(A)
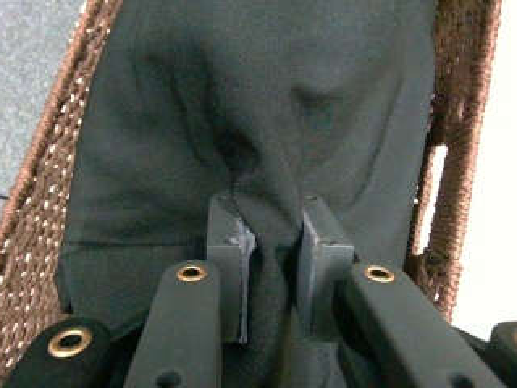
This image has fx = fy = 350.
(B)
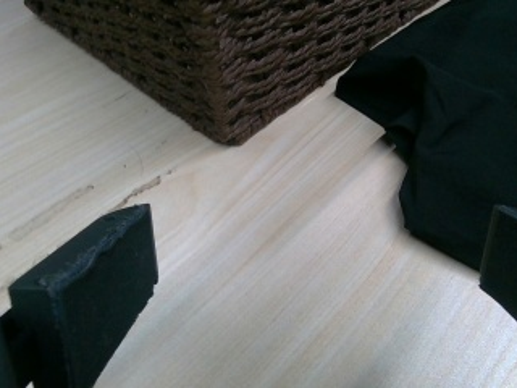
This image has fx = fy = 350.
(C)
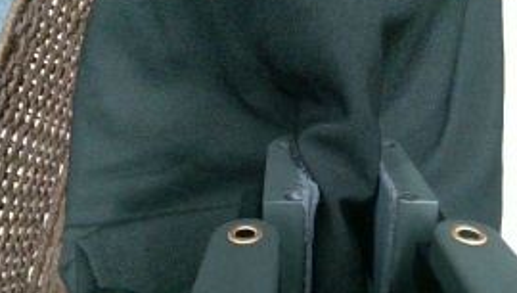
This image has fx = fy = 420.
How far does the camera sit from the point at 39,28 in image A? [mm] 1104
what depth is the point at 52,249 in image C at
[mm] 415
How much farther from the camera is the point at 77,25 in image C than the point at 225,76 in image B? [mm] 245
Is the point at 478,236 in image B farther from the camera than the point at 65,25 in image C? no
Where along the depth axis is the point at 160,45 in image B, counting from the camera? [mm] 188
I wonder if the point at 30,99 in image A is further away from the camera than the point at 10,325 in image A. yes
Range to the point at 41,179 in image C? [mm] 402
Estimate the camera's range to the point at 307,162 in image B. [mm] 196
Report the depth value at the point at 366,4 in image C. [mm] 81
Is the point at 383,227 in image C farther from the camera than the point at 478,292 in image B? no
